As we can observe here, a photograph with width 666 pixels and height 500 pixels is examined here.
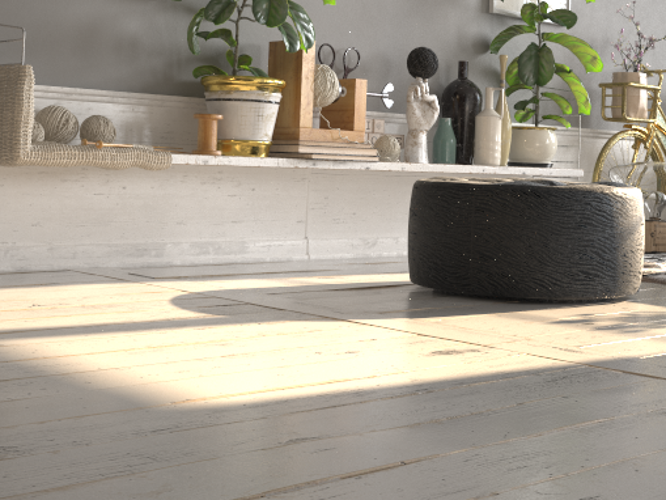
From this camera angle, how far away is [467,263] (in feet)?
11.0

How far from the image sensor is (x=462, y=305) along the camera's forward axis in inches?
127

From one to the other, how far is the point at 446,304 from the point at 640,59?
9.84 feet

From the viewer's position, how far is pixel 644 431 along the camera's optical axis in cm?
175

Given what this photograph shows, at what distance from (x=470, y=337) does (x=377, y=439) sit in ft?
3.33

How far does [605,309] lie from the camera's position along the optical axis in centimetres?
323

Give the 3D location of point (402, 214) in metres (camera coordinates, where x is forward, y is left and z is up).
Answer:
(4.93, -0.29, 0.15)

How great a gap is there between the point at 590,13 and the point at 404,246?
172 centimetres

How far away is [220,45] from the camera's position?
4.24 m

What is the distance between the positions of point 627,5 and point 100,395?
4403mm

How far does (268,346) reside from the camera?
243 cm

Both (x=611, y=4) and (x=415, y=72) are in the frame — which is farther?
(x=611, y=4)

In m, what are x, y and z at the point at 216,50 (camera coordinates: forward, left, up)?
(4.23, 0.43, 0.73)

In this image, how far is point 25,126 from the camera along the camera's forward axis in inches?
135

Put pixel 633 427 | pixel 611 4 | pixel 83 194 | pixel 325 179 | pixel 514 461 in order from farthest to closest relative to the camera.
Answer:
pixel 611 4 → pixel 325 179 → pixel 83 194 → pixel 633 427 → pixel 514 461

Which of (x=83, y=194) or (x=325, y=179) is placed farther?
(x=325, y=179)

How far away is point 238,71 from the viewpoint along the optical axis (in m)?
4.30

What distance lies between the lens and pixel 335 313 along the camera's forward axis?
2.96 metres

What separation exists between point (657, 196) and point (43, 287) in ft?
10.00

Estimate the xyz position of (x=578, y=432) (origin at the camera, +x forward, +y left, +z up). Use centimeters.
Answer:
(173, -36, -27)

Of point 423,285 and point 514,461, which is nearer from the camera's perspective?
point 514,461

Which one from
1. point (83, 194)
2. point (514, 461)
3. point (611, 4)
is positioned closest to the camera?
point (514, 461)

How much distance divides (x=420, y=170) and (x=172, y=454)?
10.2 ft
